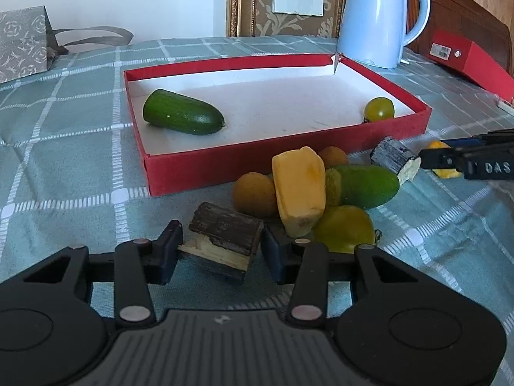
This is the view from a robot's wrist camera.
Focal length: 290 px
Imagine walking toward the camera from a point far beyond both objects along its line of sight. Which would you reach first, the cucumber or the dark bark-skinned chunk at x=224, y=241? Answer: the cucumber
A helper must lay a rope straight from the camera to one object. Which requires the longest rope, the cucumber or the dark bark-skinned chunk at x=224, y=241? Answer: the cucumber
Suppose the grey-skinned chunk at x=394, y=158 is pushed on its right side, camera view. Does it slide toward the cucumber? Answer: yes
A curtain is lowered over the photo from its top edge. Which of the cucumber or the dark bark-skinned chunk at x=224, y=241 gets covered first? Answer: the cucumber
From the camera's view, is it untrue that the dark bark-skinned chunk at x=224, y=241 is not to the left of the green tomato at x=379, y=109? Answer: yes
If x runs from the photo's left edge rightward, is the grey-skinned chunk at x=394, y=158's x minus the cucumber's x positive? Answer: yes
